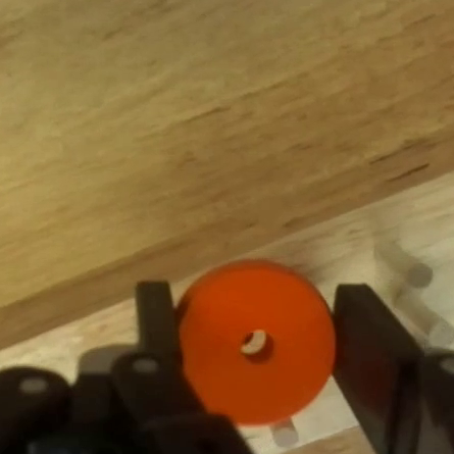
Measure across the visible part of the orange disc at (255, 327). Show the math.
Actual size ≈ 3.6 cm
Endpoints: (245, 261), (270, 423)
Size in the image = sqrt((270 - 245)^2 + (423 - 261)^2) = 164 px
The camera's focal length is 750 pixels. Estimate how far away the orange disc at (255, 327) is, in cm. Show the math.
Depth = focal length * actual size / size in the image = 750 * 3.6 / 164 = 16.5 cm
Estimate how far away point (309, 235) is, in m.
0.188
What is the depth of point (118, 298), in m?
0.199
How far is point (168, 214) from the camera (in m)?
0.201
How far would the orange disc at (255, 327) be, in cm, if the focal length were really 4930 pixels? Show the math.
Depth = focal length * actual size / size in the image = 4930 * 3.6 / 164 = 108.2 cm
